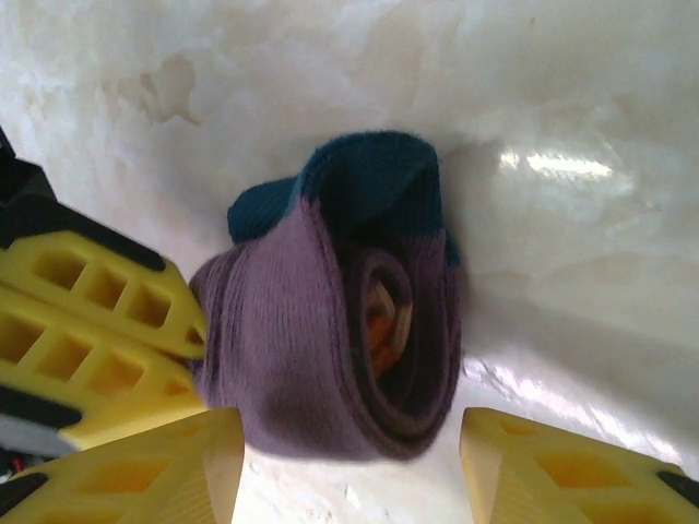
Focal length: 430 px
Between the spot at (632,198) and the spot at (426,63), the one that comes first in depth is the spot at (632,198).
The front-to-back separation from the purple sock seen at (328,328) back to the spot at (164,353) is 0.03 metres.
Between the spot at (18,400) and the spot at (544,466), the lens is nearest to the spot at (544,466).
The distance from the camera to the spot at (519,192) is 0.10 metres.
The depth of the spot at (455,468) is 0.13 metres.
